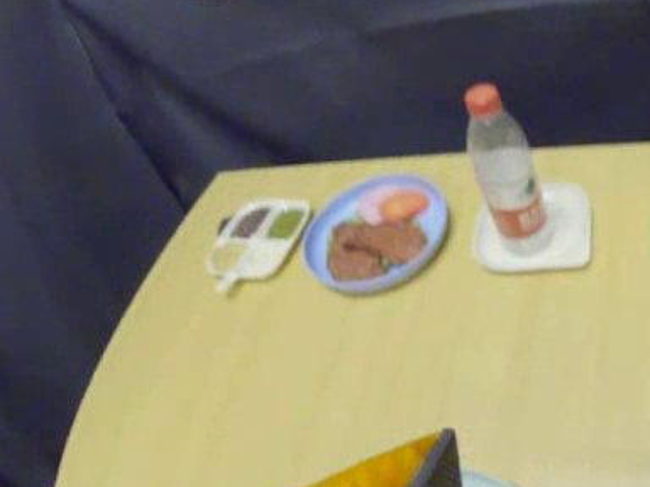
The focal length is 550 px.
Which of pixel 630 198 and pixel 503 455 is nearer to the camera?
pixel 503 455

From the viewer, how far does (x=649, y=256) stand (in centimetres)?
48.7

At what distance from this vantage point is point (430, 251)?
0.613 meters

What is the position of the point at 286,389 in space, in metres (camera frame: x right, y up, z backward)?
(-0.056, -0.183, -0.601)

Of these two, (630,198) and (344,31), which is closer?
(630,198)

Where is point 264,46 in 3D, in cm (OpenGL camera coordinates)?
(-13.5, 37.3, -89.9)

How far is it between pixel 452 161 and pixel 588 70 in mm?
246

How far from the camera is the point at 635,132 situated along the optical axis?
2.287ft

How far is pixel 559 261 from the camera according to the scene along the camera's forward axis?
53.4 cm

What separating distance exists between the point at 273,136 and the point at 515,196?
638 millimetres

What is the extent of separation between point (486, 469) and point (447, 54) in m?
0.640

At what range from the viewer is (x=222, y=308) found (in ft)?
2.455

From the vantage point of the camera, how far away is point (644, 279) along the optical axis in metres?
0.472

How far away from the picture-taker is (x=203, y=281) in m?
0.808

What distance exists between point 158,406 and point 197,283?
22.1cm

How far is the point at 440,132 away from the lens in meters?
0.868

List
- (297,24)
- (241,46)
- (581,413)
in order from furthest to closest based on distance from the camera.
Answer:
1. (241,46)
2. (297,24)
3. (581,413)
